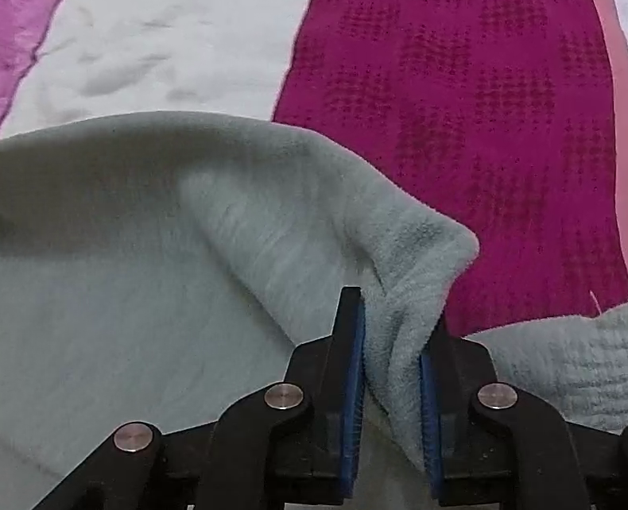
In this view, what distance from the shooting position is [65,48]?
14.02 inches

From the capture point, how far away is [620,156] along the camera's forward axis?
0.18 metres

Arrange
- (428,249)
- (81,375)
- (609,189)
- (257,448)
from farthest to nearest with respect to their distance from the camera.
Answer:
(81,375) > (609,189) > (428,249) > (257,448)

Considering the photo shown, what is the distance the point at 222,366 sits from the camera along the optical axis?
0.18 metres

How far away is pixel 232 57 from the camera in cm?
27.5

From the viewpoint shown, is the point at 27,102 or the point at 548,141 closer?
the point at 548,141

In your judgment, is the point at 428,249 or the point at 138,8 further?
the point at 138,8

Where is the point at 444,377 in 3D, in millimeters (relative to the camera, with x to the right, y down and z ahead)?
(23, 23, 86)

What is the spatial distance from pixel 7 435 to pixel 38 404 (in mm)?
31

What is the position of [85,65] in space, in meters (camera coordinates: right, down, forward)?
(-0.183, -0.137, 0.331)

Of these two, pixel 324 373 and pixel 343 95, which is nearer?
pixel 324 373

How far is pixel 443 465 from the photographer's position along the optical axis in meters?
0.07

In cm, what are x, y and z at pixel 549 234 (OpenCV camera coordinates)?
(9.2, -0.6, 17.6)

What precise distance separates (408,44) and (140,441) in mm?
225

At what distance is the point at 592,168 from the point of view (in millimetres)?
181

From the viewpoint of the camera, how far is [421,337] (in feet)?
0.34

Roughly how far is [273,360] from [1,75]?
42.2 cm

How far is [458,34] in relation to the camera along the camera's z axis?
230 mm

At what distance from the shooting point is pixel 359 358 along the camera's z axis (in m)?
0.10

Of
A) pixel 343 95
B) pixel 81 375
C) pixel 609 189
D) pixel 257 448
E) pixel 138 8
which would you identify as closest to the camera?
pixel 257 448

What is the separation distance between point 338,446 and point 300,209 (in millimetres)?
75

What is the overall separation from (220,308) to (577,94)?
0.597 feet

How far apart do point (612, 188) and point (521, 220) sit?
4.4 cm
